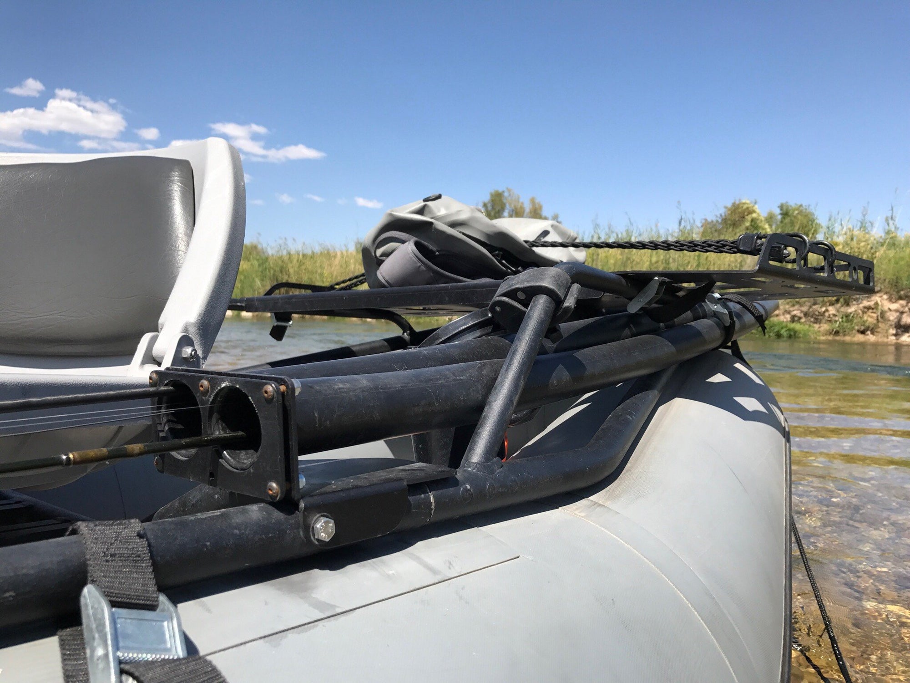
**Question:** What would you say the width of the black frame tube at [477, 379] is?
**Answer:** 6 cm.

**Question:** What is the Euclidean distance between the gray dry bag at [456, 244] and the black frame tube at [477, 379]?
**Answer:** 57 cm.

